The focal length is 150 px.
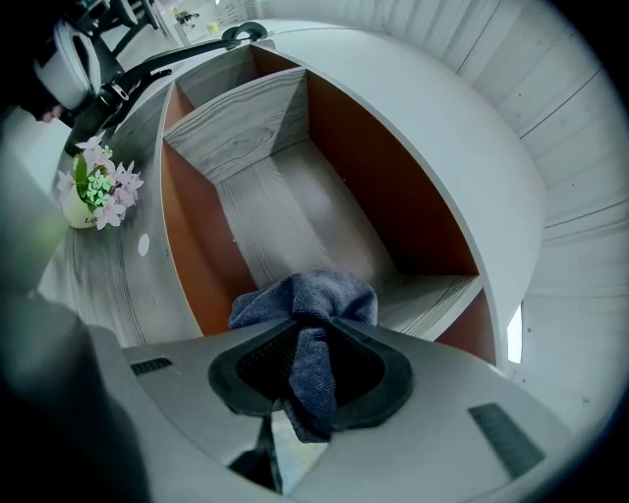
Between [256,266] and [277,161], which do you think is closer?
[256,266]

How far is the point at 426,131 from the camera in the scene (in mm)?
259

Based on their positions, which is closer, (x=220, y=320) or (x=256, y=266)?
(x=220, y=320)

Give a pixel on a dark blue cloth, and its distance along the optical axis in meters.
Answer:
[307,300], 0.100 meters

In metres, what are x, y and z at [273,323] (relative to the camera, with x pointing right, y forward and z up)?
(-0.027, 0.089, -0.050)

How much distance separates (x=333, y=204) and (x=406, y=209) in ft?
0.385

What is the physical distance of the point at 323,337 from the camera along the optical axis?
95 mm

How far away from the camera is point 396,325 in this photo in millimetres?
107

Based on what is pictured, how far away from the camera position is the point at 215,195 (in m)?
0.224

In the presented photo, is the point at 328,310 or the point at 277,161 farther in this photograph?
the point at 277,161

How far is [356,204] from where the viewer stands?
0.758ft

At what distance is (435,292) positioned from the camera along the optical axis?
11.2cm

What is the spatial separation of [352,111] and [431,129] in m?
0.339

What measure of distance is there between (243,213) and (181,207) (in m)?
0.113

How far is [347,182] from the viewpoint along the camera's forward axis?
0.226 m

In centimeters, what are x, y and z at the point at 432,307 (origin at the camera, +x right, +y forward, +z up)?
(9.6, 9.7, -4.9)

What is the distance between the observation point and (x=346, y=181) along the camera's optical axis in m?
0.228

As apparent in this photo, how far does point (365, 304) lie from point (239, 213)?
0.229m
